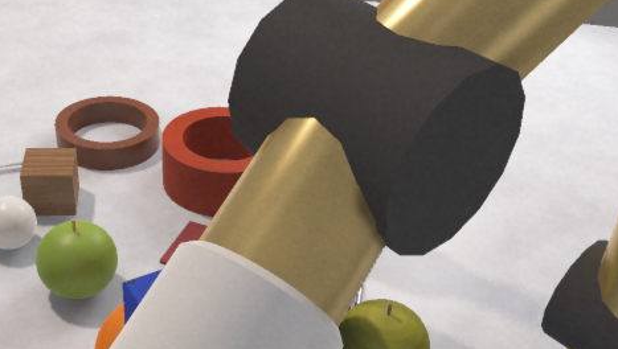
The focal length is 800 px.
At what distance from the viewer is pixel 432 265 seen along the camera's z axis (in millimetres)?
674

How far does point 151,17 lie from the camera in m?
1.033

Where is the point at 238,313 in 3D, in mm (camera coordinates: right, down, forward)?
(-19, 38, 217)

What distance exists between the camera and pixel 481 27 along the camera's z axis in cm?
24.6

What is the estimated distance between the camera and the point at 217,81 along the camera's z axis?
35.72 inches

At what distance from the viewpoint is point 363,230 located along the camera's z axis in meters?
0.239

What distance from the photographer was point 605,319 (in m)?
0.446

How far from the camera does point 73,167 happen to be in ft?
2.195

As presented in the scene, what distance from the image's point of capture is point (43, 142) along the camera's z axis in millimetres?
771

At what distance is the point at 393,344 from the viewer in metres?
0.517
